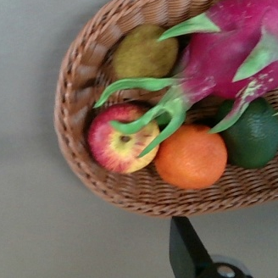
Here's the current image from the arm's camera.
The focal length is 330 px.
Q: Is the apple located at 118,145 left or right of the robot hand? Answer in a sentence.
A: With respect to the fingers, the apple located at 118,145 is located on the right.
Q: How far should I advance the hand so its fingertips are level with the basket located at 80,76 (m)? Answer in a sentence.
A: Looking down the gripper's axis, the fingertips are behind the basket located at 80,76 by 0.166 m.
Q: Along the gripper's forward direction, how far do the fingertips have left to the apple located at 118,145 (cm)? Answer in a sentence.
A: Along the tool axis, the apple located at 118,145 sits beyond the tool tip by 15.8 cm.
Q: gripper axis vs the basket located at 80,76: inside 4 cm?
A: no
